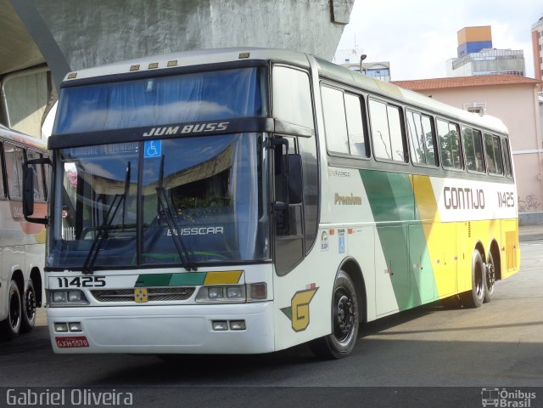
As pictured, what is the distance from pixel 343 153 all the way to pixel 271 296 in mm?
2524

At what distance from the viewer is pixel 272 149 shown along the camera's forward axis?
8961 mm

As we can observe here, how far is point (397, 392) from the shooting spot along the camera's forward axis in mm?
8258

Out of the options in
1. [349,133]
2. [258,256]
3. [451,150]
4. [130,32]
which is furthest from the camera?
[130,32]

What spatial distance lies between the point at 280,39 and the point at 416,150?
8989mm

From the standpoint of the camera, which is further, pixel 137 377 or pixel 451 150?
pixel 451 150

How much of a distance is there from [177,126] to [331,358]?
308 centimetres

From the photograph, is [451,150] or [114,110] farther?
[451,150]

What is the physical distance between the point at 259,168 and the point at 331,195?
5.22 feet

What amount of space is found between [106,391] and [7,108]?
107 feet

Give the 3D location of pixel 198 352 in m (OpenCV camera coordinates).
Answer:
(-0.66, 1.35, 8.78)

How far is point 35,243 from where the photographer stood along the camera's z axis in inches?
647

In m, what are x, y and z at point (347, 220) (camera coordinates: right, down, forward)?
(0.84, 0.18, 10.67)

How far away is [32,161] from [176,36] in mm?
10897

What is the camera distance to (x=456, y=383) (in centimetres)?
858

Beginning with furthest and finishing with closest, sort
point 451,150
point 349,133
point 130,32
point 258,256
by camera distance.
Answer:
point 130,32 > point 451,150 > point 349,133 > point 258,256

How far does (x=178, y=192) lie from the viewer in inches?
352

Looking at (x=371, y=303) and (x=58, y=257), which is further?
(x=371, y=303)

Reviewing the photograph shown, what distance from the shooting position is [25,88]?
1597 inches

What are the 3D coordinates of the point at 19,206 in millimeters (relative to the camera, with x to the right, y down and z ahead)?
(-4040, 34, 15445)

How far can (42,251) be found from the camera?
672 inches

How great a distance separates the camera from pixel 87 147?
938 cm

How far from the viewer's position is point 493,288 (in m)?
17.3
